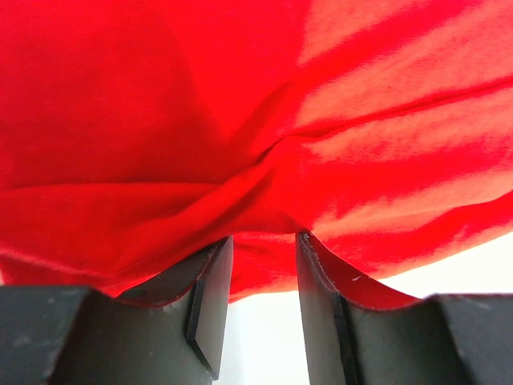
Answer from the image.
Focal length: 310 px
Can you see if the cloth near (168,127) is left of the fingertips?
yes

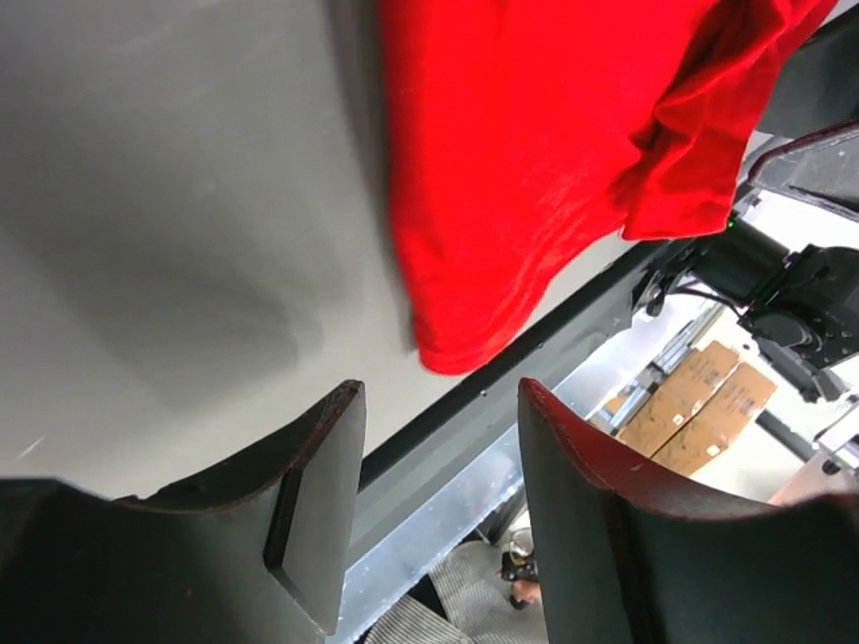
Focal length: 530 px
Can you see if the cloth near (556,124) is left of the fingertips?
no

